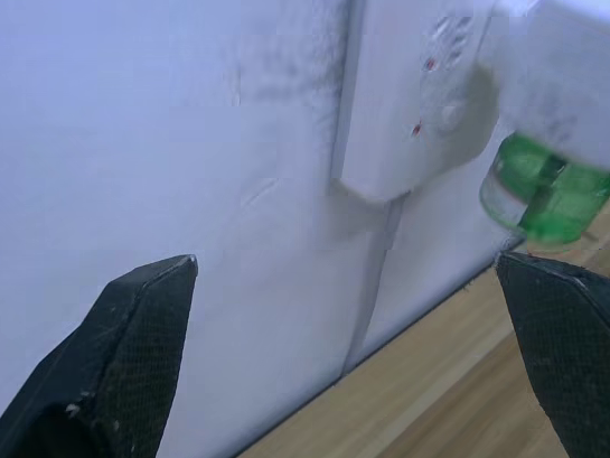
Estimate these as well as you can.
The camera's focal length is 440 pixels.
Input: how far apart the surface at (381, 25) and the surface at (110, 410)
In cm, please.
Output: 13.4
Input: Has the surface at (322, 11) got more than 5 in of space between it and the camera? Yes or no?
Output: yes
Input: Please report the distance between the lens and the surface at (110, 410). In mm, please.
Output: 62
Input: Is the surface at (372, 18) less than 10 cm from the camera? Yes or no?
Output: no
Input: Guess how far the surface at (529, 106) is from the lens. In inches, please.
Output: 6.1
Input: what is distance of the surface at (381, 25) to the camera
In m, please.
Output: 0.144
